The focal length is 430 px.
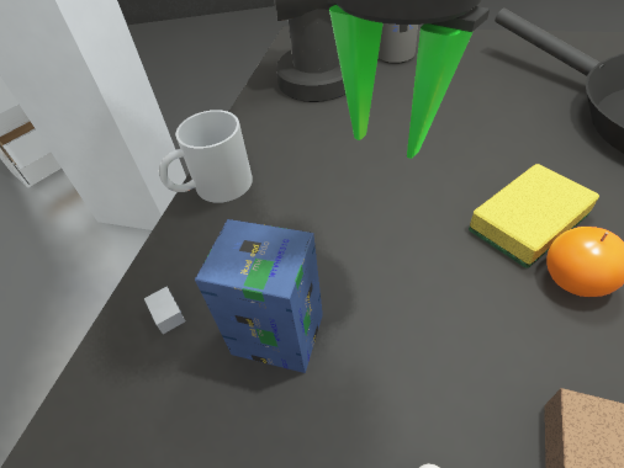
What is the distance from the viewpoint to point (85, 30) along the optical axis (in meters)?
1.057

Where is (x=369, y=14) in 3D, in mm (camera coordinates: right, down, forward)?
(29, -114, 225)

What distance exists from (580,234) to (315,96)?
0.424 m

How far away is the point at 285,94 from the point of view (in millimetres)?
702

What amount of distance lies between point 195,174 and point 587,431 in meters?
0.454

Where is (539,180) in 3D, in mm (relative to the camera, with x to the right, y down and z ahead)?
(253, -60, 490)

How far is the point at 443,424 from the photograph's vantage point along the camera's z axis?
14.01 inches

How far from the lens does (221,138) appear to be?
565mm

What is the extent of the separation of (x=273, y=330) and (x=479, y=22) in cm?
25.0

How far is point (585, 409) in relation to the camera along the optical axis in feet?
1.049

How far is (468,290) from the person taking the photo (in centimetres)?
43.9

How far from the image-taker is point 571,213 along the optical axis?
0.454 meters

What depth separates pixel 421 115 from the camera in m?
0.276

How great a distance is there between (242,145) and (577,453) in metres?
0.435

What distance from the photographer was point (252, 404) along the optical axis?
377mm

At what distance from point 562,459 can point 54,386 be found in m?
0.431

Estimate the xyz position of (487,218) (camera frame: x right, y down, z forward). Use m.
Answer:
(0.184, -0.016, 0.459)
